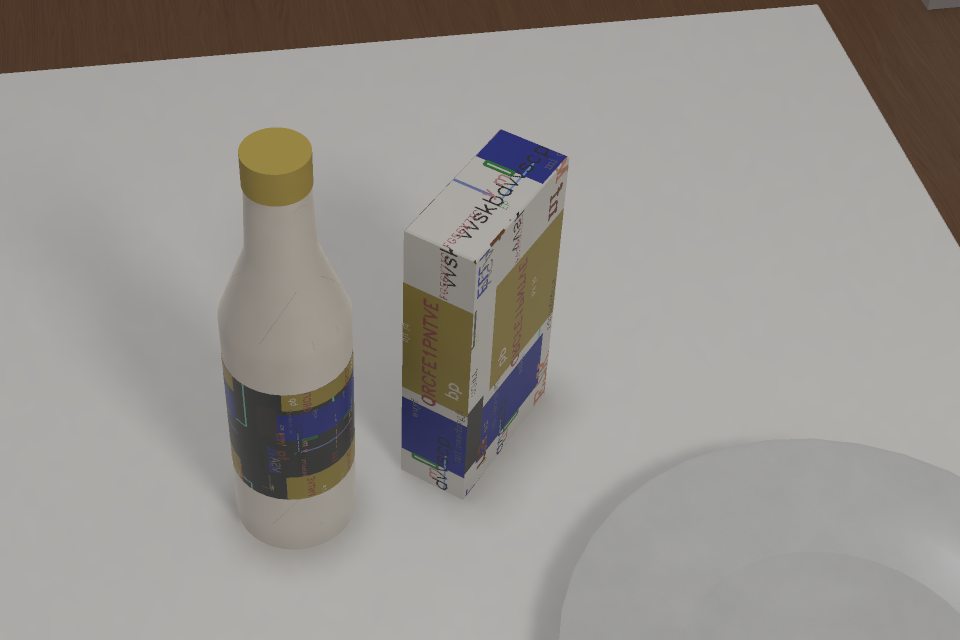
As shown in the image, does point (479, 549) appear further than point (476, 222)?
Yes

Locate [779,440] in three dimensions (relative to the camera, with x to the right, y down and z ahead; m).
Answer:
(0.154, 0.062, 0.838)

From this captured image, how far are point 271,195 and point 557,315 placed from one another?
0.988ft

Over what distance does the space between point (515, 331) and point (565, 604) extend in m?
0.134

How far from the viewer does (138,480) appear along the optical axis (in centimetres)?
83.3

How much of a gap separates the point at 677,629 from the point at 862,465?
137 millimetres

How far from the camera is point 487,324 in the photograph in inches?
29.81

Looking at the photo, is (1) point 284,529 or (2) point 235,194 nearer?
(1) point 284,529

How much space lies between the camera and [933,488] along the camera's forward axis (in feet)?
2.707

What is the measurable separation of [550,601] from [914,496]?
0.194 m

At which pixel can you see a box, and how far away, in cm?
(479, 309), 73.9 cm

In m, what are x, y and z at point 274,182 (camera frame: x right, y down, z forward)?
(-0.083, -0.055, 0.655)

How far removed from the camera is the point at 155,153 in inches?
39.83

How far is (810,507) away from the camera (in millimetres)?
825

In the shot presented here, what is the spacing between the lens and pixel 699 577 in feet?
2.618

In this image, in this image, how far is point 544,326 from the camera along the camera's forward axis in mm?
836

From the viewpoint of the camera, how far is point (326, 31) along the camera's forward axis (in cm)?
268.8

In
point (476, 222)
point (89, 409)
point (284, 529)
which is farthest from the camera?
point (89, 409)
